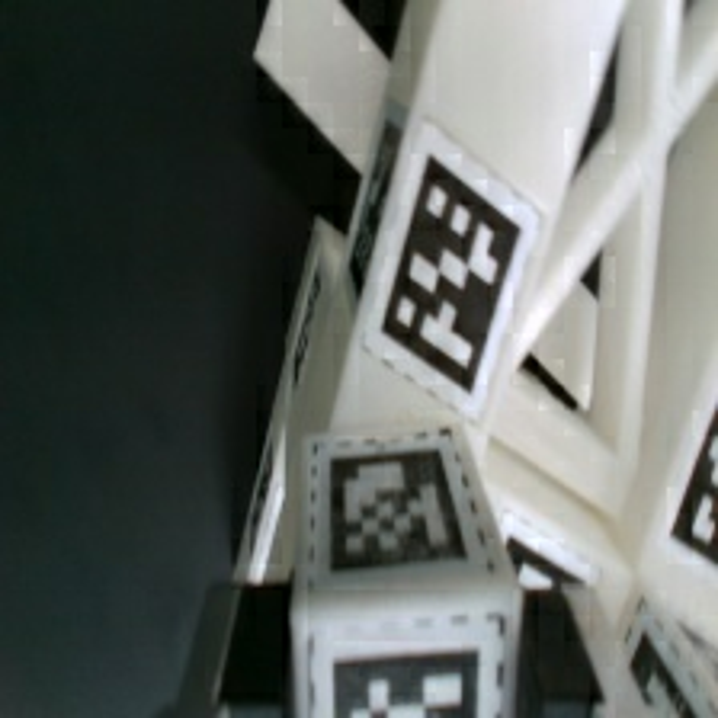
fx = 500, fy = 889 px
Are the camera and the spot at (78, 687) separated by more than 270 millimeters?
no

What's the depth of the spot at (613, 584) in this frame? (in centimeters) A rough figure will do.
13

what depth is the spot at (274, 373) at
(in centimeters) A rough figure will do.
20

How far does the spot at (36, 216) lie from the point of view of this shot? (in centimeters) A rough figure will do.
18

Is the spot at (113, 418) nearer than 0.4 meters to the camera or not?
yes

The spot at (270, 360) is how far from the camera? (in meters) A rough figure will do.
0.20

